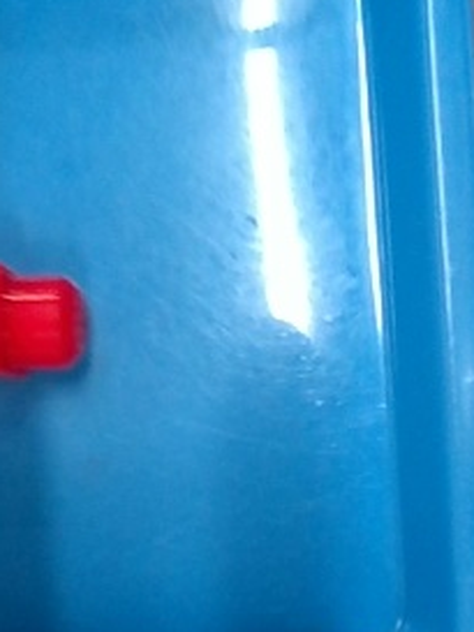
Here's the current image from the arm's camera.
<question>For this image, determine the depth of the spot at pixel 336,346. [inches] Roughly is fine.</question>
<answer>11 inches</answer>
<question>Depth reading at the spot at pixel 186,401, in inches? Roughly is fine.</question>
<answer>11 inches</answer>
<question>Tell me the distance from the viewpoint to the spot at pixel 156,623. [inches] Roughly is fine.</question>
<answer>10 inches</answer>
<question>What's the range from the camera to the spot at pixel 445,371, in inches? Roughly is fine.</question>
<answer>9 inches</answer>
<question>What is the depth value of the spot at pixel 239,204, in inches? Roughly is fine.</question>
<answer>11 inches</answer>
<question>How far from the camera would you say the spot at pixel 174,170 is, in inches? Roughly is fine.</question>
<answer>11 inches</answer>
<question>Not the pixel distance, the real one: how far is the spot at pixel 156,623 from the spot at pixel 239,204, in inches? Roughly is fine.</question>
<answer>5 inches</answer>
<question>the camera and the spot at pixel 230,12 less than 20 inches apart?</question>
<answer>Yes</answer>
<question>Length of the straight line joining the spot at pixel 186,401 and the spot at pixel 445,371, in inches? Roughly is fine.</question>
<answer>3 inches</answer>
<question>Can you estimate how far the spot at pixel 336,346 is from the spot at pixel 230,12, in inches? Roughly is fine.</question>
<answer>4 inches</answer>
